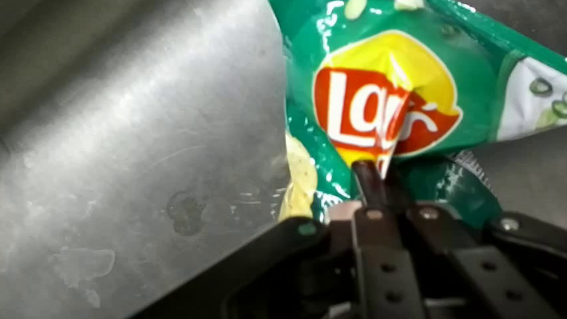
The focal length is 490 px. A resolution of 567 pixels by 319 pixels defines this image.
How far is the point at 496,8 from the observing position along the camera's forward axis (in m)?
0.21

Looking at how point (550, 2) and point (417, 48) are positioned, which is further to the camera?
point (550, 2)

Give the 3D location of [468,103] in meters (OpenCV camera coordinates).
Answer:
(0.057, -0.017, 0.149)

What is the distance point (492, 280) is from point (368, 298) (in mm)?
24

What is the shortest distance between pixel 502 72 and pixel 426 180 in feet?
0.14

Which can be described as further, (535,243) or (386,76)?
(386,76)

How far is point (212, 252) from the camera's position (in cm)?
25.9

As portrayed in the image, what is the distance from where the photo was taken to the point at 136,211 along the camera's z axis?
10.03 inches

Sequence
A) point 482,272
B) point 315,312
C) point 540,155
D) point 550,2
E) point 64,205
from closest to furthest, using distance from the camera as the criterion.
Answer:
point 482,272
point 315,312
point 550,2
point 540,155
point 64,205

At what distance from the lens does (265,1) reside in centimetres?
22.0

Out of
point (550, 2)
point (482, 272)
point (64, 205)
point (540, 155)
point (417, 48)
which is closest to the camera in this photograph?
point (482, 272)

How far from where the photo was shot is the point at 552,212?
23.5 cm

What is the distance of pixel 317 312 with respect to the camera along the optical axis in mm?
121

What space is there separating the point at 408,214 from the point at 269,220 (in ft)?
0.44

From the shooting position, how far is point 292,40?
16.0 cm

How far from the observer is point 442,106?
14.9cm

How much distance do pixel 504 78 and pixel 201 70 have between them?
137mm

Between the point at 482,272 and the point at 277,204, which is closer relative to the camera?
the point at 482,272

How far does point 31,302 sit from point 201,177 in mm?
122

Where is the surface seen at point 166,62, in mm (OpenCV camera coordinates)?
(-56, -46, 231)

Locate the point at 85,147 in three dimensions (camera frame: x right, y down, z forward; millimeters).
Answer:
(-100, -6, 246)

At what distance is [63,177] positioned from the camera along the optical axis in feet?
0.83

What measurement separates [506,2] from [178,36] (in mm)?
149
